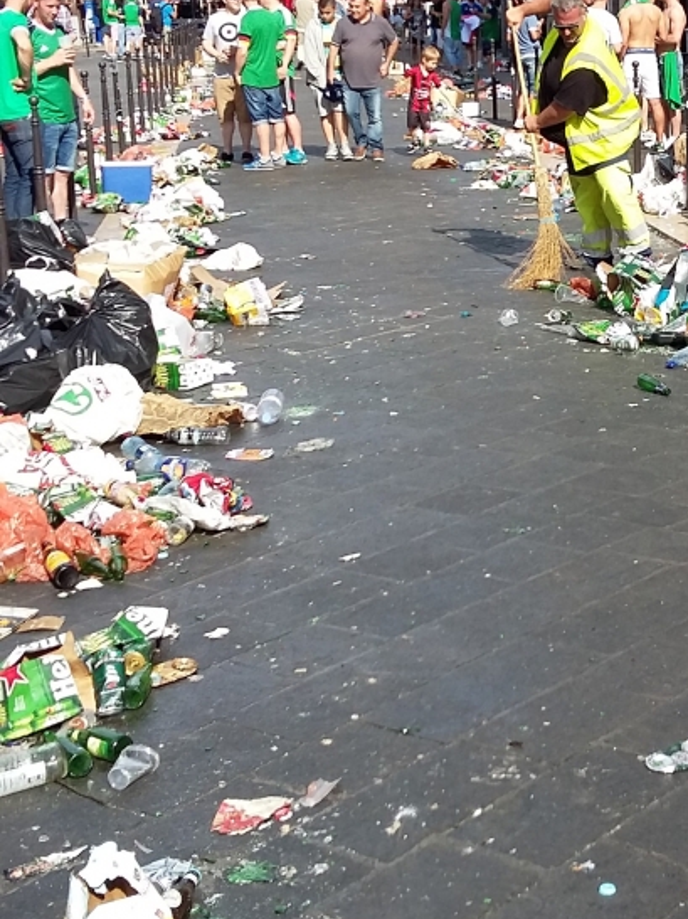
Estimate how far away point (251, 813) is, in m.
3.75
